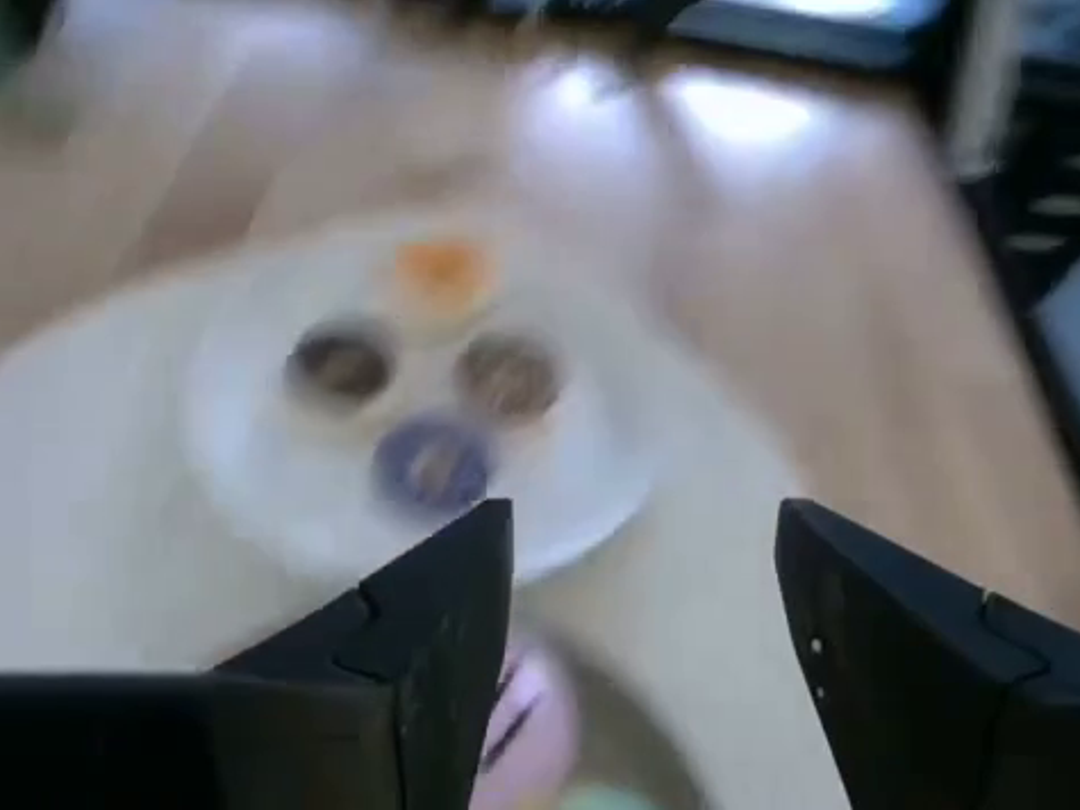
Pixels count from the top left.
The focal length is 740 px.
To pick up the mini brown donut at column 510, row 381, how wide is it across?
4.3 cm

